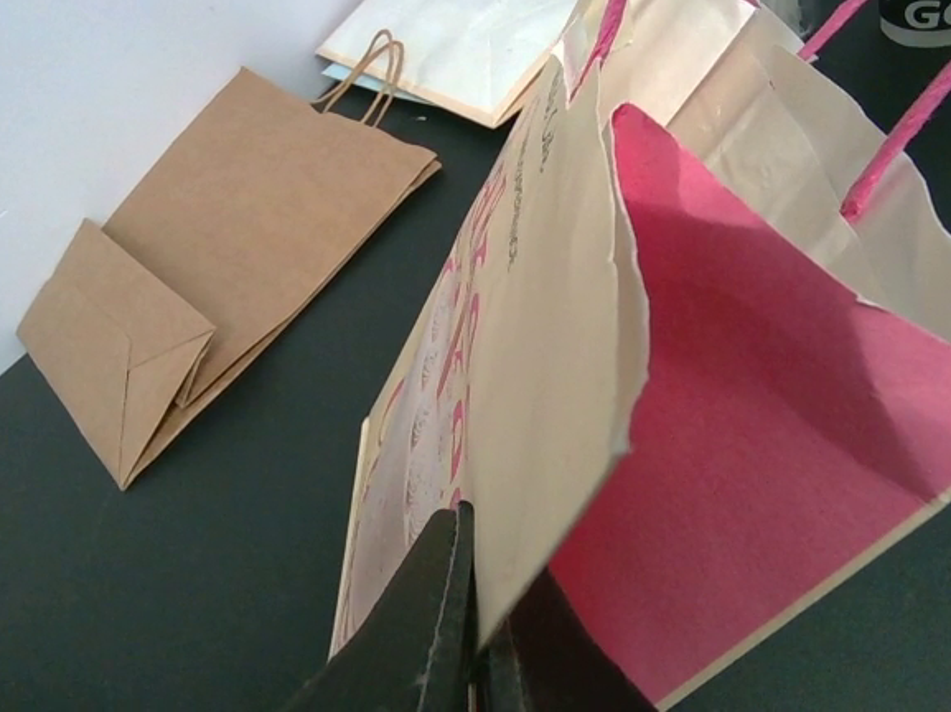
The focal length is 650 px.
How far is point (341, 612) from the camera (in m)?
0.298
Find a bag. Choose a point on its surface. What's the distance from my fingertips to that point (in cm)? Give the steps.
Where the fingertips would meet: pixel (476, 545), depth ≈ 9.6 cm
Bag: pixel (160, 304), depth ≈ 44.0 cm
Forward = object depth − fingertip depth = 44.0 − 9.6 = 34.4 cm
Right of the fingertips ≈ -21.3 cm
Down from the fingertips ≈ -4.5 cm
Straight-line distance = √(forward² + right² + down²) = √(34.4² + (-21.3)² + (-4.5)²) = 40.7 cm
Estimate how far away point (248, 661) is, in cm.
30.3
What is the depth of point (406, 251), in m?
0.441
